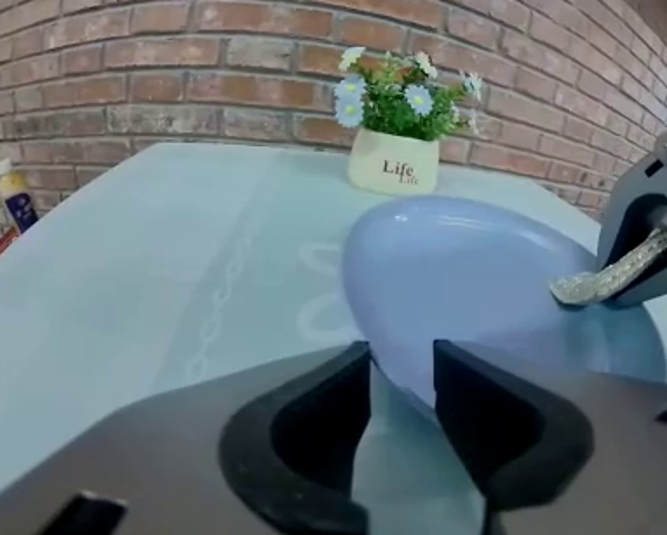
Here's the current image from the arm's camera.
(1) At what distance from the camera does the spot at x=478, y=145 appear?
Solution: Close to 436 mm.
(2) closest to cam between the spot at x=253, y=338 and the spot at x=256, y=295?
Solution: The spot at x=253, y=338 is the nearer one.
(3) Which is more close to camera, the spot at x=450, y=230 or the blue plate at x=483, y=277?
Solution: The blue plate at x=483, y=277 is in front.
